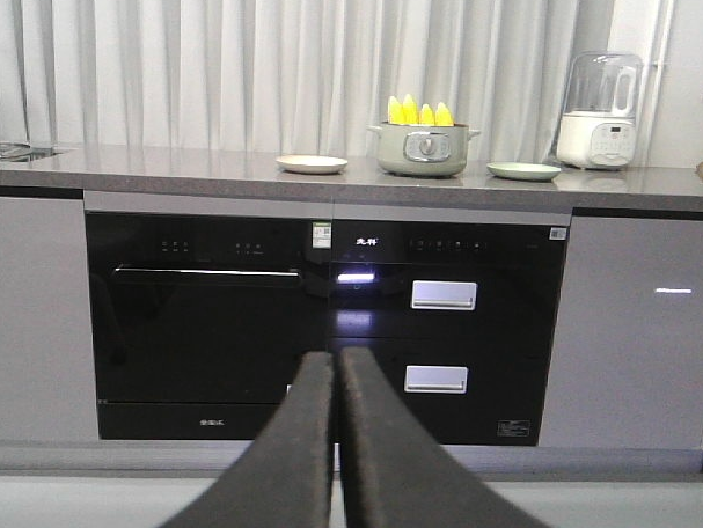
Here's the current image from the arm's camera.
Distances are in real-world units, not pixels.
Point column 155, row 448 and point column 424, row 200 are 96 cm apart.
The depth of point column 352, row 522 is 10 cm.
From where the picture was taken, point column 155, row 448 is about 153 cm away.
